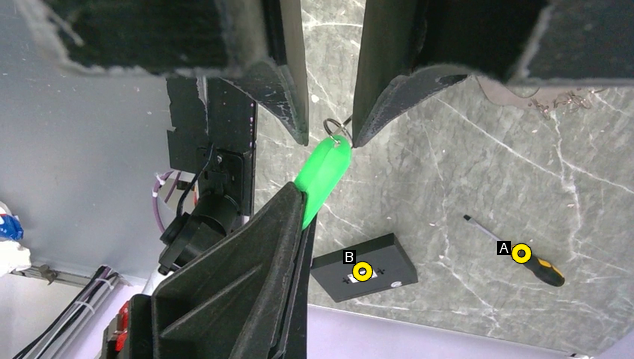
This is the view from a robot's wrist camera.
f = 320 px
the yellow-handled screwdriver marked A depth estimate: 49 cm
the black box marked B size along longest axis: 16 cm
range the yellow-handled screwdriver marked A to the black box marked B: 24 cm
